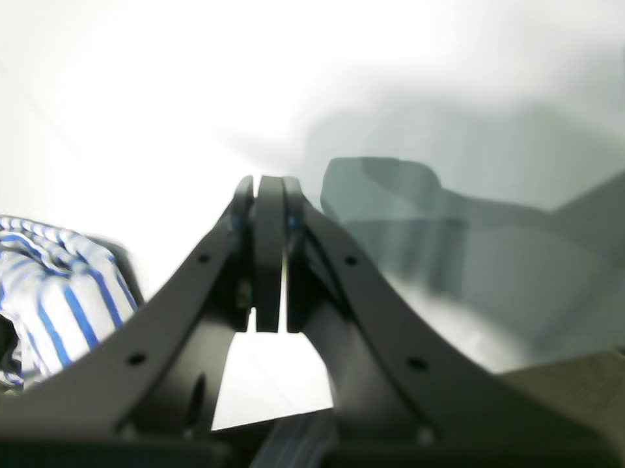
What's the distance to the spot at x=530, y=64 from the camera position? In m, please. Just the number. 0.112
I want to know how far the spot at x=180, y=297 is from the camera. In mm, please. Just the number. 68
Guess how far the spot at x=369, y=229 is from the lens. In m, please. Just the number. 0.156
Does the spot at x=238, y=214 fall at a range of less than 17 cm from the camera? yep
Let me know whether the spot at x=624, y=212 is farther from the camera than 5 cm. yep
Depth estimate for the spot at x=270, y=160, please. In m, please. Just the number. 0.161
